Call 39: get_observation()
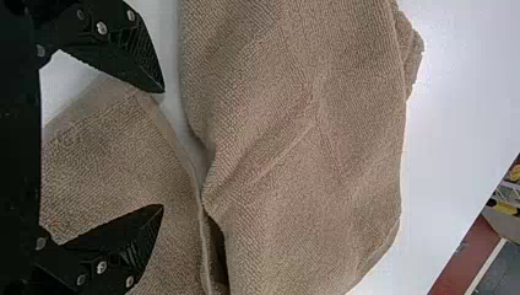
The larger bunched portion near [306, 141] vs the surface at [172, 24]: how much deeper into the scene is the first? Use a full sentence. Along the optical axis, the larger bunched portion near [306, 141] is offset behind the surface at [172, 24] by 37 millimeters.
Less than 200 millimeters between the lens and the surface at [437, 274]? No
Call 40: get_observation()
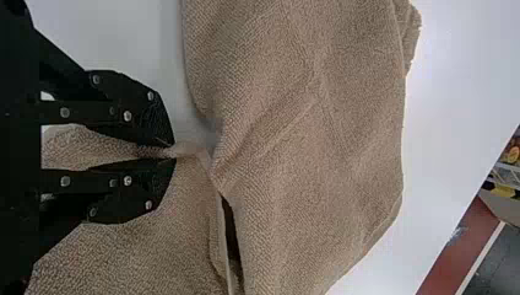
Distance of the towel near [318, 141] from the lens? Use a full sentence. The distance between the lens and the towel near [318, 141] is 234 millimeters.
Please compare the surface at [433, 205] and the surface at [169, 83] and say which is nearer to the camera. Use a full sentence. Of the surface at [433, 205] and the surface at [169, 83], the camera is closer to the surface at [169, 83].
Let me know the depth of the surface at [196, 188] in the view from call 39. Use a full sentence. The surface at [196, 188] in the view from call 39 lies at roughly 201 millimeters from the camera.
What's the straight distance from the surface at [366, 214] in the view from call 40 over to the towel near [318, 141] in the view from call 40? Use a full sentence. From the surface at [366, 214] in the view from call 40 to the towel near [318, 141] in the view from call 40 it is 92 millimeters.
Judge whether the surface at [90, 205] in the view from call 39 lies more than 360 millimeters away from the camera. No
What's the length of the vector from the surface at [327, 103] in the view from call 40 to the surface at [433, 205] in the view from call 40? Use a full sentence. Between the surface at [327, 103] in the view from call 40 and the surface at [433, 205] in the view from call 40, the distance is 255 millimeters.
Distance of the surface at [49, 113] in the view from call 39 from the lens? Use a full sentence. The surface at [49, 113] in the view from call 39 appears at a camera distance of 169 millimeters.
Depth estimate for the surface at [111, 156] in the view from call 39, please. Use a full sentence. The photo places the surface at [111, 156] in the view from call 39 at a depth of 180 millimeters.
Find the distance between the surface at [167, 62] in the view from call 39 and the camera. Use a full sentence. The range from the camera to the surface at [167, 62] in the view from call 39 is 190 millimeters.
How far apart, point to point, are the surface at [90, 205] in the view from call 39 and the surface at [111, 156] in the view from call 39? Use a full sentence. The distance of the surface at [90, 205] in the view from call 39 from the surface at [111, 156] in the view from call 39 is about 34 millimeters.
